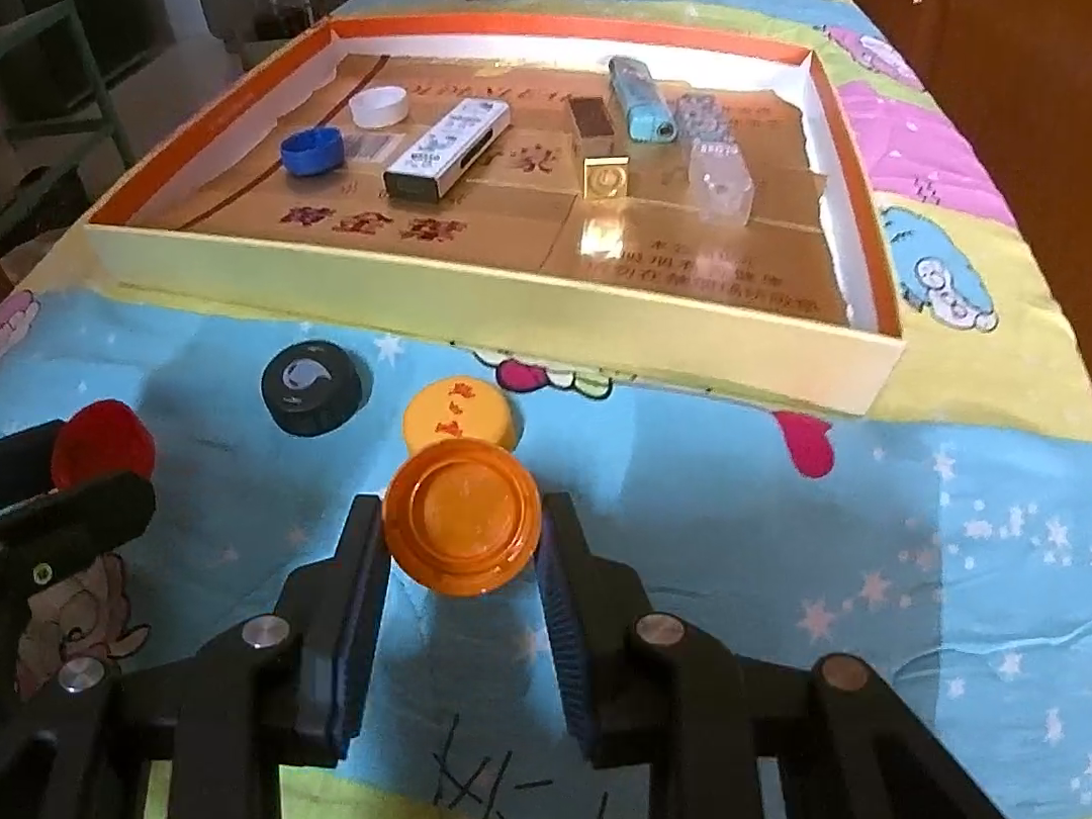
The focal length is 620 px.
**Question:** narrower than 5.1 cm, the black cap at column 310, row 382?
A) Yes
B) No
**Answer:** A

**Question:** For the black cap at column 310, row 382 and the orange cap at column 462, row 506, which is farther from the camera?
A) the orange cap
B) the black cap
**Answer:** B

